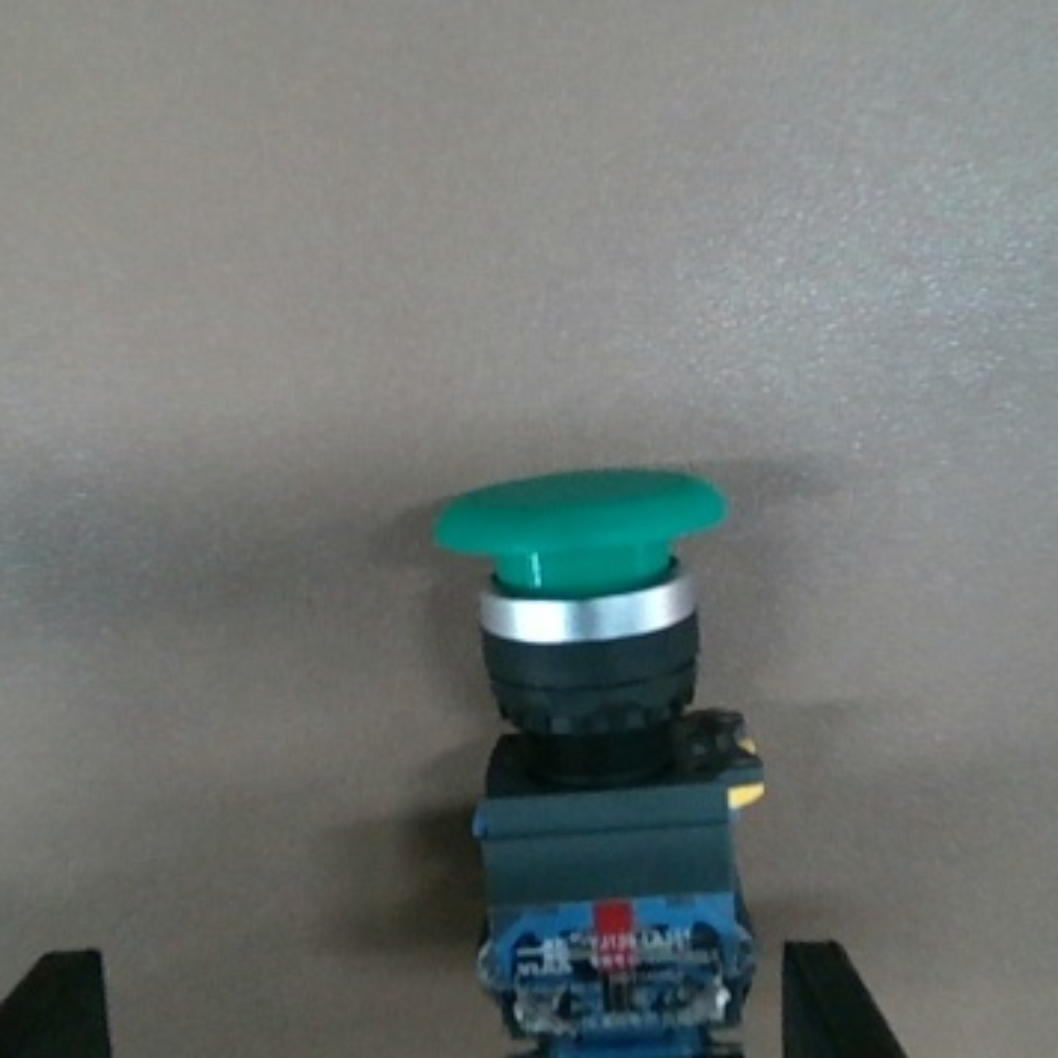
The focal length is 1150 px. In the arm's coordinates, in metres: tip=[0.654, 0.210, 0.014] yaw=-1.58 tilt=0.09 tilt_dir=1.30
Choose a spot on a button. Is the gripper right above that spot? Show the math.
Button: pixel (592, 726)
Spot straight below the gripper: (463, 912)
Gap right in the image ~ 0.022 m
Gap up in the image ~ 0.037 m
Image right, in the arm's axes = (cos(yaw), sin(yaw)) = (cos(-1.58), sin(-1.58)) = (-0.009, -1.000)
Image up, in the arm's axes = (-sin(yaw), cos(yaw)) = (1.000, -0.009)
Move = gap right * image right + gap up * image up = 0.022 * (-0.009, -1.000) + 0.037 * (1.000, -0.009) = (0.037, -0.022) m
New position = tip + move = (0.654, 0.210) + (0.037, -0.022) = (0.691, 0.188) m
Distance to move = sqrt(0.037**2 + (-0.022)**2) = 0.043 m
Lined up (within 0.02 m)? 0.043 >= 0.02, so no
